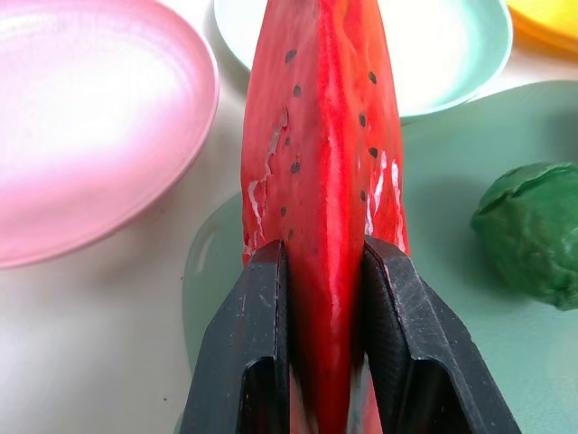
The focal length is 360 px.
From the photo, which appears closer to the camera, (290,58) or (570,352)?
(290,58)

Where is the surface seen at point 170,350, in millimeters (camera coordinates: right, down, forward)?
(-53, 59, 159)

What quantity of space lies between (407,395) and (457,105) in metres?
0.206

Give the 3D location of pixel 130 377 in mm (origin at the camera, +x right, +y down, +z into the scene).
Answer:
(-69, 69, 154)

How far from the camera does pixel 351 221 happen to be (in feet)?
0.249

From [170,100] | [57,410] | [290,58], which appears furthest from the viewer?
[170,100]

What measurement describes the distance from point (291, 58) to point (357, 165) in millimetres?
34

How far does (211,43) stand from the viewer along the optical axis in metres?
0.247

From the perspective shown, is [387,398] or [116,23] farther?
[116,23]

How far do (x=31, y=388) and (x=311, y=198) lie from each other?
6.17 inches

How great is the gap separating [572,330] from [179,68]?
0.265 m

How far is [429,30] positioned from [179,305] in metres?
0.262

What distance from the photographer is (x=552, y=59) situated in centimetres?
25.8

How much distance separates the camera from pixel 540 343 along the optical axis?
0.541ft

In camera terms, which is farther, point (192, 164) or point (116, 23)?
point (116, 23)

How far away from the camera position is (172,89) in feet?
0.737

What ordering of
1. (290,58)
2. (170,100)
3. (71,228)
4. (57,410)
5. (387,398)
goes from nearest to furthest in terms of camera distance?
(387,398), (290,58), (57,410), (71,228), (170,100)

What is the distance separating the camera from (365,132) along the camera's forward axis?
0.298 ft

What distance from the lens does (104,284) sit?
170mm

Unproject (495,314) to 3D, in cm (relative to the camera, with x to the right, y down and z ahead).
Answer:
(9.9, 4.6, 17.0)

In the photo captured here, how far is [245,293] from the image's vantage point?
68mm

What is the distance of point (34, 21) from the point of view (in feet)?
0.780

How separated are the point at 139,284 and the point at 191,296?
0.087ft
